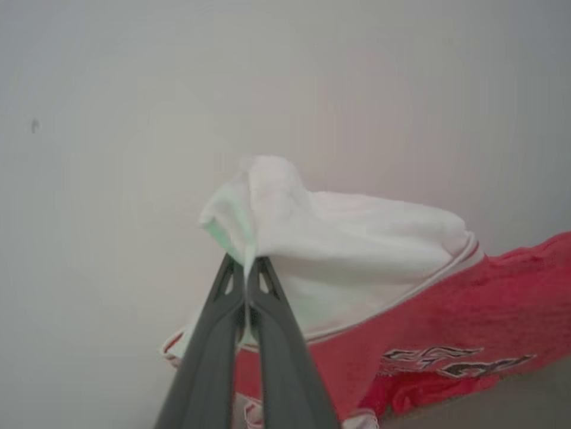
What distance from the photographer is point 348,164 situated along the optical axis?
0.349 m

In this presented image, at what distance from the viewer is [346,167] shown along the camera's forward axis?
1.145 ft

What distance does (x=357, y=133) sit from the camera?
0.344 meters

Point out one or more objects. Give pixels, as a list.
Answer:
- garment [406, 297]
- bunched white sleeve [347, 239]

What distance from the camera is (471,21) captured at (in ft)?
1.110

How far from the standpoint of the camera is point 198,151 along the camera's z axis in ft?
1.012

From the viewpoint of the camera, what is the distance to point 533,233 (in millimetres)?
436

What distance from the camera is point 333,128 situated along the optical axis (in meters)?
0.337
